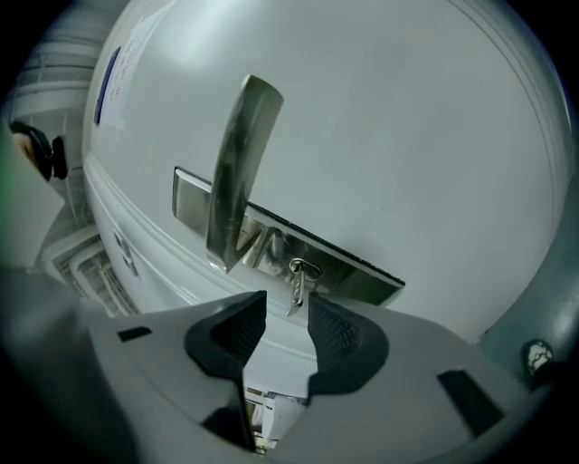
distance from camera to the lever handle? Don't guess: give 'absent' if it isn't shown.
6.4 centimetres

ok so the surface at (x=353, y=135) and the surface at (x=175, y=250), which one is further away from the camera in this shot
the surface at (x=175, y=250)

